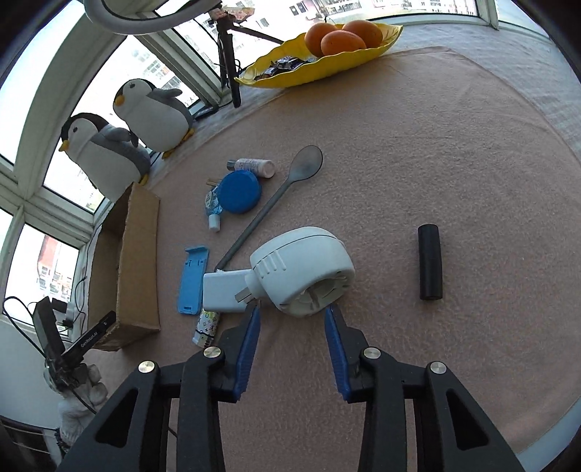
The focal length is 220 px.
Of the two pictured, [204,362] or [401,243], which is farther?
[401,243]

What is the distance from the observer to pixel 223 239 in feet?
0.778

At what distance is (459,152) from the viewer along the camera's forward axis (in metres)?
0.150

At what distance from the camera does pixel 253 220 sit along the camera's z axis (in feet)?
0.721

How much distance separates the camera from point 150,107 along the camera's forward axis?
0.316 meters

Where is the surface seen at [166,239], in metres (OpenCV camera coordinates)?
(-0.186, -0.018, 0.295)

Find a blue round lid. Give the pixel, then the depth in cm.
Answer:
(239,191), 22.7 cm

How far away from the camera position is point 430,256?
129 mm

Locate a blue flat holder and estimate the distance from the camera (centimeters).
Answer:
(192, 277), 23.6 centimeters

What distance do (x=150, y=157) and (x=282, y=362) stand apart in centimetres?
61.6

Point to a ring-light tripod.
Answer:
[227,54]

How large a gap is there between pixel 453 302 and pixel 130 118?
58.5 cm

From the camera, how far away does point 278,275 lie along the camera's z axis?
0.130 metres

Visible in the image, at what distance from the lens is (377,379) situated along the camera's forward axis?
62 mm

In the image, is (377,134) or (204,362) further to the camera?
(377,134)

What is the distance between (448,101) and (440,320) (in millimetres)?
242

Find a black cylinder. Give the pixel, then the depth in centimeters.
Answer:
(430, 267), 12.7 centimeters

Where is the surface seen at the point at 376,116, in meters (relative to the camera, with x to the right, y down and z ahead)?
(0.095, -0.152, 0.205)

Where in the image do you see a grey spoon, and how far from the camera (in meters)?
[275, 200], 0.216 meters

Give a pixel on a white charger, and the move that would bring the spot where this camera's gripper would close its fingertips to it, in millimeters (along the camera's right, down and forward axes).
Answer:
[223,290], offset (-57, -4, 47)

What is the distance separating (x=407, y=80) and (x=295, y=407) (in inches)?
15.28

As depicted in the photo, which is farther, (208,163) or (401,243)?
(208,163)

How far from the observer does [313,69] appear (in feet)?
0.748
